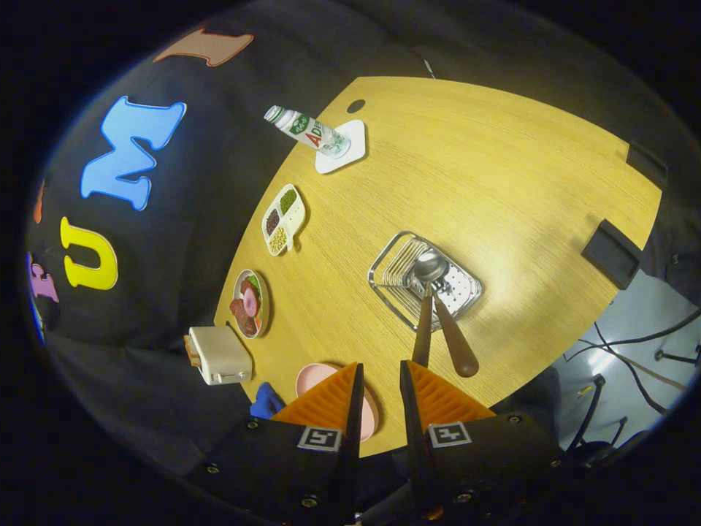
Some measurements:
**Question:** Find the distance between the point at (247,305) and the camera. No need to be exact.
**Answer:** about 62 cm

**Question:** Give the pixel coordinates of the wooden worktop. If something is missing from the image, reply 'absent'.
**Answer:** (505,168)

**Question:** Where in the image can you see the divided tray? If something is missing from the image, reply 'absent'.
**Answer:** (283,219)

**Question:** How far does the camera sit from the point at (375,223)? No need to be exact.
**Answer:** about 40 cm

